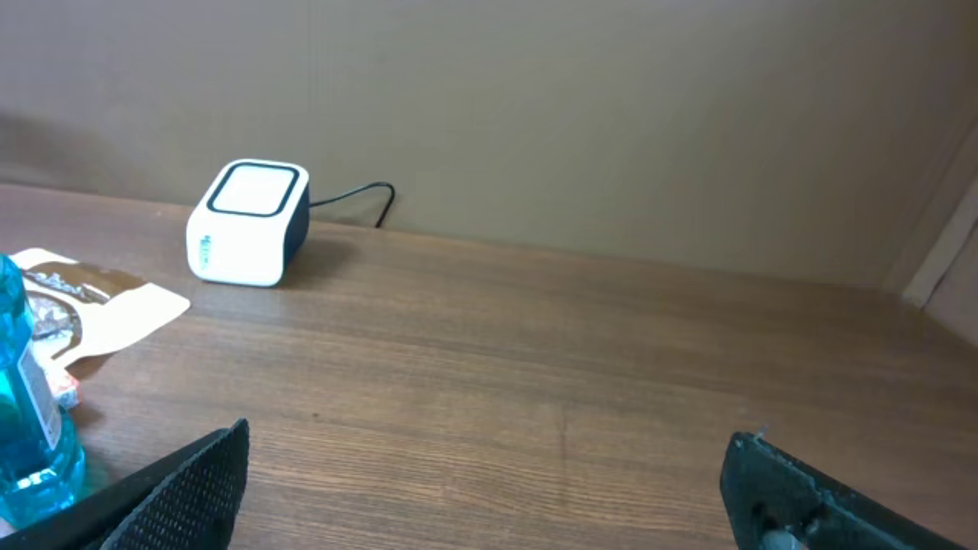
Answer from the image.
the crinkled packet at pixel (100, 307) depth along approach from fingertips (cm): 26.9
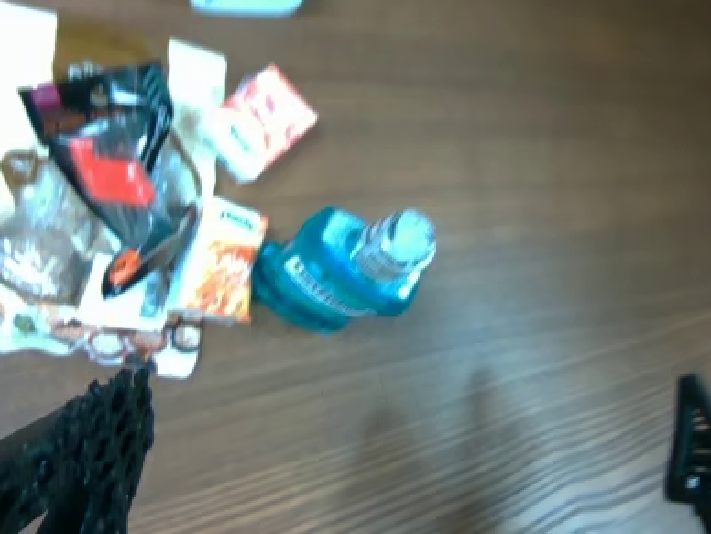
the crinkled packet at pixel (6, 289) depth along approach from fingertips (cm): 19.6
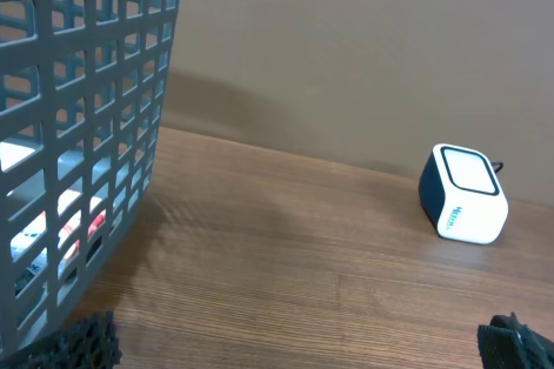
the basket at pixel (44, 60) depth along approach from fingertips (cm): 9.1
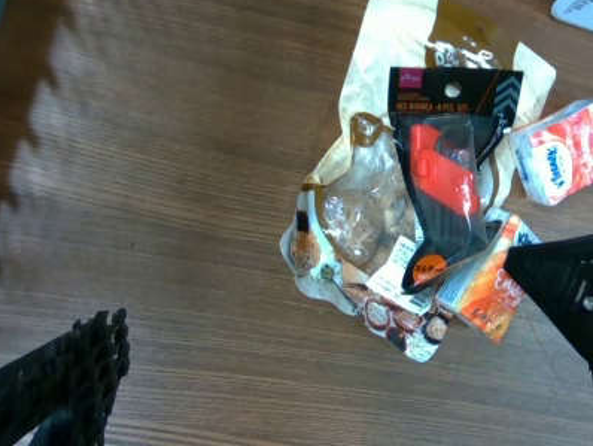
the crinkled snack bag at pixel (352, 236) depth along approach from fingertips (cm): 17.3
